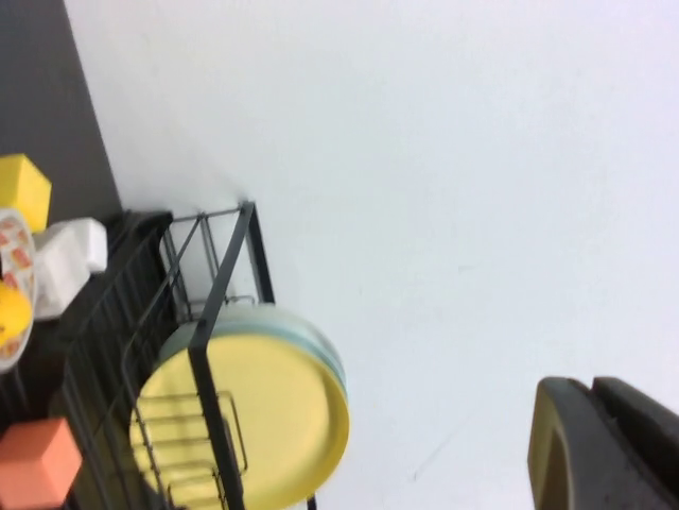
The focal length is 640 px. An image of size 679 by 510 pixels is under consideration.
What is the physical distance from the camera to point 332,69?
0.643 metres

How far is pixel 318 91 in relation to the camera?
64.9cm

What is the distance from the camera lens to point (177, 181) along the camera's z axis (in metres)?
0.671

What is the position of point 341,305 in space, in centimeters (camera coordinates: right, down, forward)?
(0.6, 4.7, 73.3)

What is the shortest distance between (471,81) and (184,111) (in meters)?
0.290

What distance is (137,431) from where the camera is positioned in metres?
0.560

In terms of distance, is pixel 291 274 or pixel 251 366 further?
pixel 291 274

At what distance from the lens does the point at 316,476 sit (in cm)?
60.7

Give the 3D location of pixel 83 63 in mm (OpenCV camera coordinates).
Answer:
(-242, -193, 621)

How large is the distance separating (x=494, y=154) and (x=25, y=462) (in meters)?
0.508

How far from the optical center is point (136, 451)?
56.2cm

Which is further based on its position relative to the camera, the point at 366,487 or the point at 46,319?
the point at 366,487

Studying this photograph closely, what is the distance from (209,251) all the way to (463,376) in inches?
13.16

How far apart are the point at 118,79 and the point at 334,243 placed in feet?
0.899

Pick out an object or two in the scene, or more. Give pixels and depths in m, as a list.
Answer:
- rack (228, 276): 0.509 m

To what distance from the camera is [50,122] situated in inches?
21.08

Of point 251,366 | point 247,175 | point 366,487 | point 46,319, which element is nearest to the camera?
point 46,319

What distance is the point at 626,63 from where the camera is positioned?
634 mm
